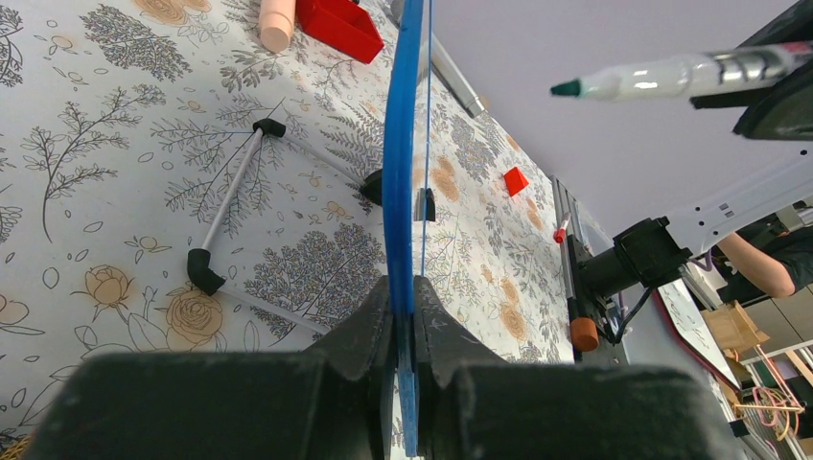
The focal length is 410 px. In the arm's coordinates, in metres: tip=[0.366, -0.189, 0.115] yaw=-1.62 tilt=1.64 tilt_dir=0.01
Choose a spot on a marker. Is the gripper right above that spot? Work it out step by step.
Marker: at (701, 74)
Going straight down, the gripper lands at: (402, 286)
Offset right in the picture ≈ 0.004 m
Offset up in the picture ≈ 0.002 m
Picture right, in the arm's axes = (cos(yaw), sin(yaw)) = (cos(-1.62), sin(-1.62)) = (-0.049, -0.999)
Picture up, in the arm's axes = (-sin(yaw), cos(yaw)) = (0.999, -0.049)
Move = offset right × picture right + offset up × picture up = 0.004 × (-0.049, -0.999) + 0.002 × (0.999, -0.049) = (0.002, -0.004) m
New position = tip + move = (0.366, -0.189) + (0.002, -0.004) = (0.368, -0.193) m
Distance to move = √(0.002² + (-0.004)²) = 0.004 m
Lined up (within 0.02 m)? 0.004 < 0.02, so yes
